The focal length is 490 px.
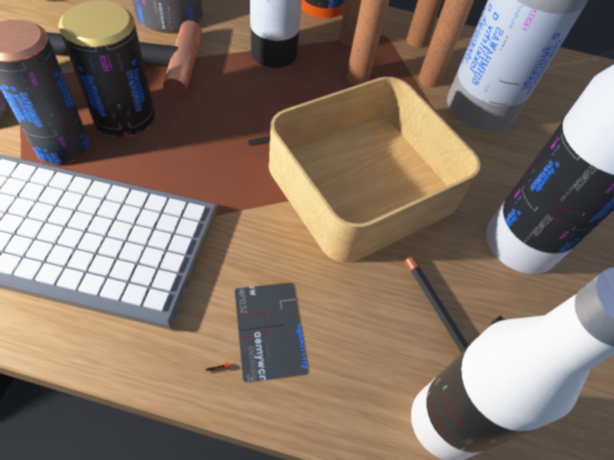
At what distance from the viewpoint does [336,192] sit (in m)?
0.511

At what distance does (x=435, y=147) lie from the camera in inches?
20.58

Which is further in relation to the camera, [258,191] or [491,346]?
[258,191]

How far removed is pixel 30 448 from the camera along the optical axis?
1.096 meters

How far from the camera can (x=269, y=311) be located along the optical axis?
432 mm

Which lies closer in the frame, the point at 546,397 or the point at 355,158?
the point at 546,397

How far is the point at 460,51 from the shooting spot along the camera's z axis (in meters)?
0.672

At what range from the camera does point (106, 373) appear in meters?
0.391

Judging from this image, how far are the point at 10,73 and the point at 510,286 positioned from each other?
484mm

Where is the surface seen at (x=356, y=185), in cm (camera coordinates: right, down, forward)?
(5.3, -4.7, 51.8)

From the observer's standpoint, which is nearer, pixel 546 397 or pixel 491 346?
pixel 546 397

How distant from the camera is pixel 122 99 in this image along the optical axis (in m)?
0.483

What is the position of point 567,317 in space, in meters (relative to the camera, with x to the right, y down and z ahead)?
(0.119, 0.040, 0.223)

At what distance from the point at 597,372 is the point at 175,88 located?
517mm

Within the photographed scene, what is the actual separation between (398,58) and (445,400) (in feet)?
1.550

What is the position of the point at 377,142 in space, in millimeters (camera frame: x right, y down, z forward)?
(81, -100, 556)

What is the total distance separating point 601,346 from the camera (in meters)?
0.213

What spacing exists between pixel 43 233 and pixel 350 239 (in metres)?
0.275

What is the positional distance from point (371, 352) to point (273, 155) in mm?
213

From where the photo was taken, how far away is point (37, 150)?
48.3 cm

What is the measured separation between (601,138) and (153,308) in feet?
1.203

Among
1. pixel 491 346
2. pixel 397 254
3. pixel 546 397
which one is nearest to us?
pixel 546 397

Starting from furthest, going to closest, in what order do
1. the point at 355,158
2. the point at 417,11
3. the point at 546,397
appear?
1. the point at 417,11
2. the point at 355,158
3. the point at 546,397
